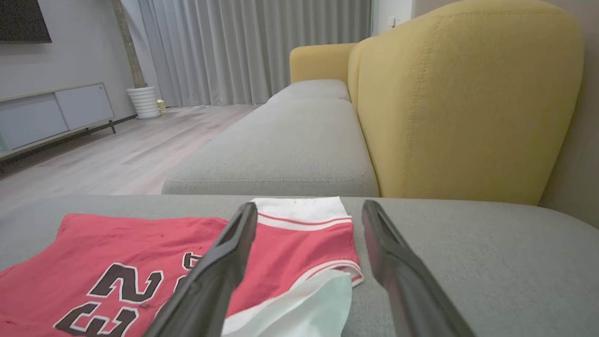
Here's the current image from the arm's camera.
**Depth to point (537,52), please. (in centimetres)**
41.0 centimetres

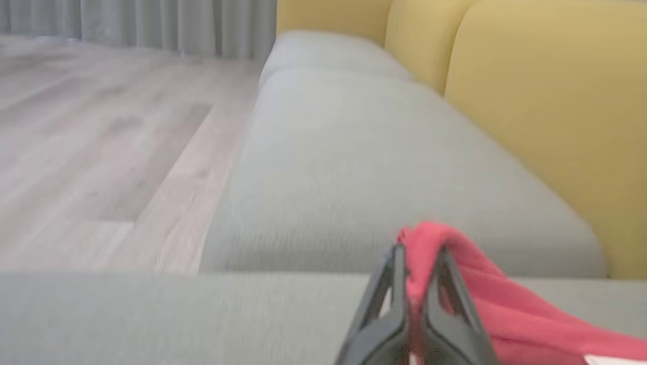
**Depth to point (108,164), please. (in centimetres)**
159.3 centimetres

